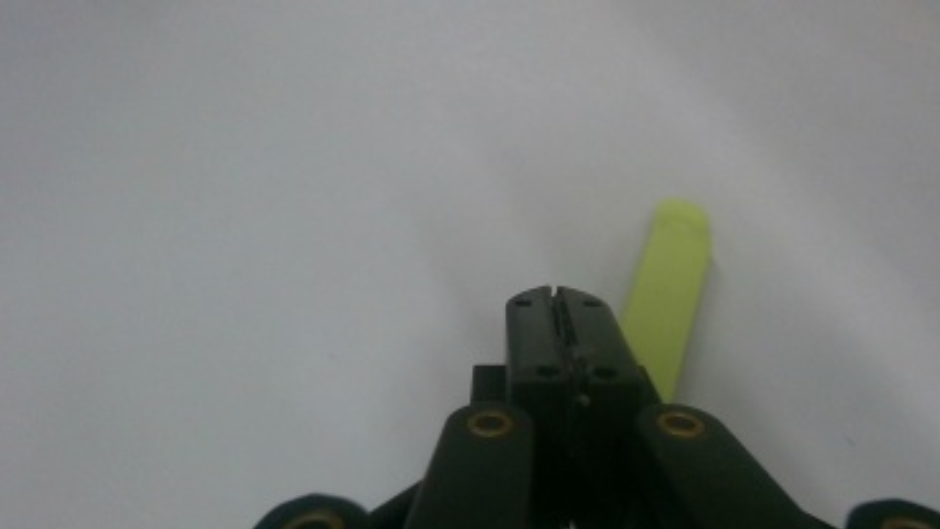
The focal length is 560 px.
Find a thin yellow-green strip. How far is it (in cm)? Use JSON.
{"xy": [670, 300], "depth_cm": 12.0}
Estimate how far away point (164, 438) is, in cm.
11.7
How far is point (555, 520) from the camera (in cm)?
7.7
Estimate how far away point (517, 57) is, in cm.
16.1
